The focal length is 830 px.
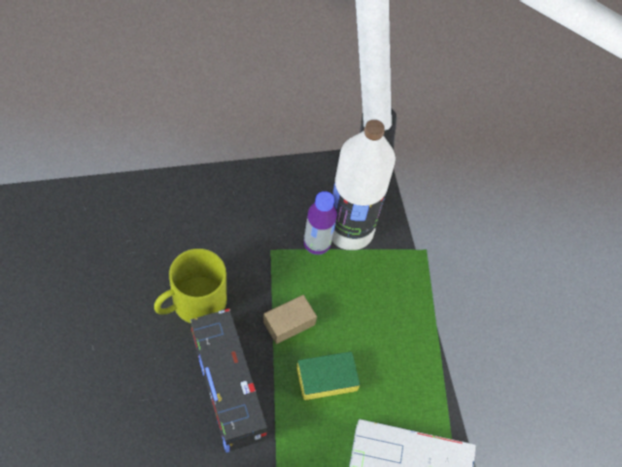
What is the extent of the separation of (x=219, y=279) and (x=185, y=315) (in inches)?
3.40

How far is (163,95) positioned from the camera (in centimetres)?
245.5

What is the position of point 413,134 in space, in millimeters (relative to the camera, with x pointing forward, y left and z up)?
(2458, -305, 293)

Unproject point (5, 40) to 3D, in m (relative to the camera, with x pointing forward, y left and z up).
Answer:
(2.511, 0.927, 0.585)

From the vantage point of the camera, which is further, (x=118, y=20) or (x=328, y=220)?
(x=118, y=20)

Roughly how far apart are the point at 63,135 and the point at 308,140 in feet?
2.295

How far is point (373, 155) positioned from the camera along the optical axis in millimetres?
1284

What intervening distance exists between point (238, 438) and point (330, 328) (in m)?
0.265

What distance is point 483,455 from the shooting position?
1995 mm

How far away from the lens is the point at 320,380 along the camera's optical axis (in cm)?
134.6

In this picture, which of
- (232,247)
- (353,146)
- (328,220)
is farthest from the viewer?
(232,247)

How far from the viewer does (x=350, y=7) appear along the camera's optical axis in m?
2.695

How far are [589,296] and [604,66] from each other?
84.2cm

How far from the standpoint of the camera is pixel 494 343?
84.38 inches

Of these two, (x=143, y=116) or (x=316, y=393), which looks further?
(x=143, y=116)

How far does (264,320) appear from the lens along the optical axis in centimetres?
140.7

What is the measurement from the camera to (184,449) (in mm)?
1305
